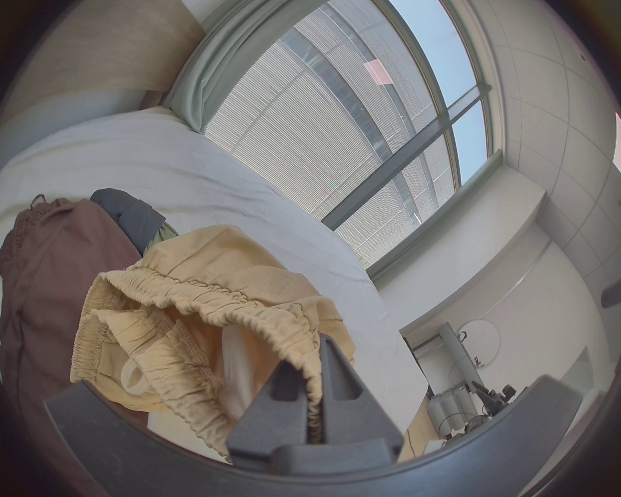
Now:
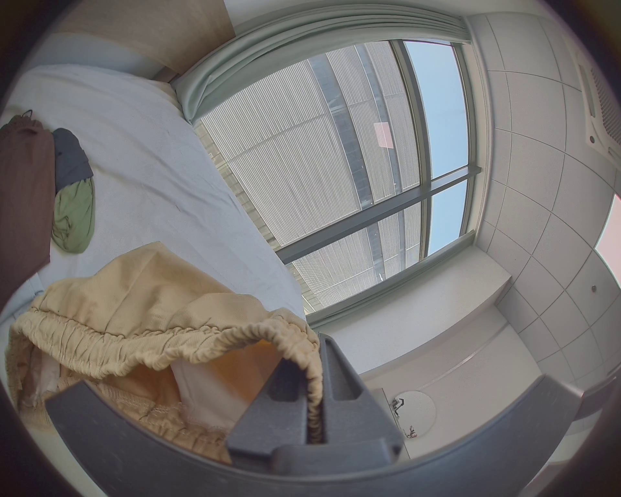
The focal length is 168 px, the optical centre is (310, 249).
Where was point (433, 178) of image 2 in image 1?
[448, 106]
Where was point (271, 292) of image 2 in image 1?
[337, 259]
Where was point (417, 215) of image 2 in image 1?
[439, 146]
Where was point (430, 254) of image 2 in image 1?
[464, 183]
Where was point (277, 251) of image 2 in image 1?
[322, 222]
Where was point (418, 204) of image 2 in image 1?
[441, 136]
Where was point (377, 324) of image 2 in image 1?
[430, 263]
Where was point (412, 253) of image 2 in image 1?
[442, 185]
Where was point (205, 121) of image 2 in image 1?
[213, 126]
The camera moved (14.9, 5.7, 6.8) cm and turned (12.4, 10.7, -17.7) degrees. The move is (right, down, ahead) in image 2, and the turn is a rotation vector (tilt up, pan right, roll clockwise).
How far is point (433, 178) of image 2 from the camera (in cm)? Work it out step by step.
Match in image 1: (448, 106)
Lens distortion: too large to triangulate
Estimated depth ≈ 150.0 cm
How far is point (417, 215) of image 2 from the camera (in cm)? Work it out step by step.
Match in image 1: (439, 146)
Lens distortion: too large to triangulate
Estimated depth ≈ 169.5 cm
